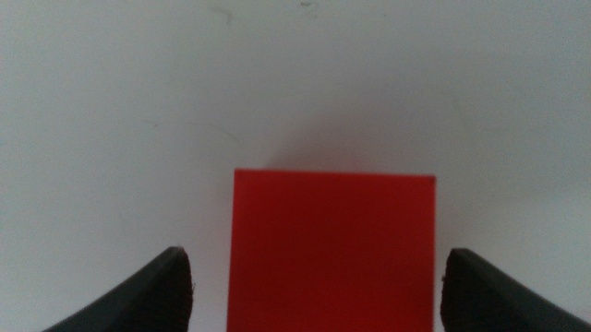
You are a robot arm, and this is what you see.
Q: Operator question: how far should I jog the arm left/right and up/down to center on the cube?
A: 0.3 cm to the right; 1.3 cm up
